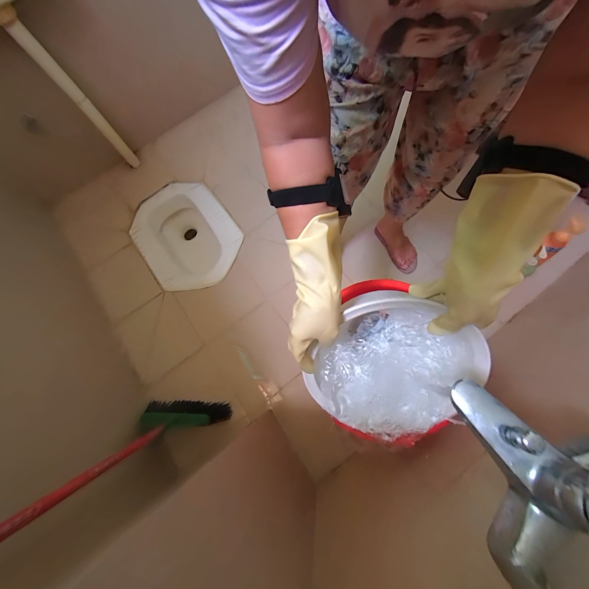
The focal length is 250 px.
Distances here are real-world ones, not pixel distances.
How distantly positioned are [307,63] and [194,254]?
49.14 inches

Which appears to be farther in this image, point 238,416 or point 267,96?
point 238,416

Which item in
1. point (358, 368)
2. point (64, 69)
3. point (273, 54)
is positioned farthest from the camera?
point (64, 69)

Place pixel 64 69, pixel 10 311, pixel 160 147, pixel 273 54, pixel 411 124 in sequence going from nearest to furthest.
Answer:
pixel 273 54, pixel 411 124, pixel 64 69, pixel 10 311, pixel 160 147

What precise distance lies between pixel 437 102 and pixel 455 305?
0.428 m

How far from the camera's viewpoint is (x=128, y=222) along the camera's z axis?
120.7 cm

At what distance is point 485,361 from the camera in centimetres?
38.4

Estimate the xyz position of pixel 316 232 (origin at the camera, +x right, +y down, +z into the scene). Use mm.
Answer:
(27, -76, 311)

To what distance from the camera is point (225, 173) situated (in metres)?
1.253

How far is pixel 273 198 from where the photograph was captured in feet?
1.115

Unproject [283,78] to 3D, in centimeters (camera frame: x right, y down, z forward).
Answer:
(-1.0, -19.1, 22.2)

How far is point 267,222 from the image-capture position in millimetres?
1106

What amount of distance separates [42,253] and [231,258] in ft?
2.488

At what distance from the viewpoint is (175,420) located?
30.18 inches

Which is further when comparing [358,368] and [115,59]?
[115,59]

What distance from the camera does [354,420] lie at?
0.485 m

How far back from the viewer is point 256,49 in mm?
203

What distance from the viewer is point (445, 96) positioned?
477 mm

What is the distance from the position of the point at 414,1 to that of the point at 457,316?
0.308 m

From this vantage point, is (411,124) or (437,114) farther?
(411,124)

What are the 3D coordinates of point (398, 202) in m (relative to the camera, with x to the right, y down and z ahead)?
(0.323, -0.285, 0.778)

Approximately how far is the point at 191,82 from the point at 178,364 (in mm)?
1702

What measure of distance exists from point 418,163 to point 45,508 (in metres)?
0.991
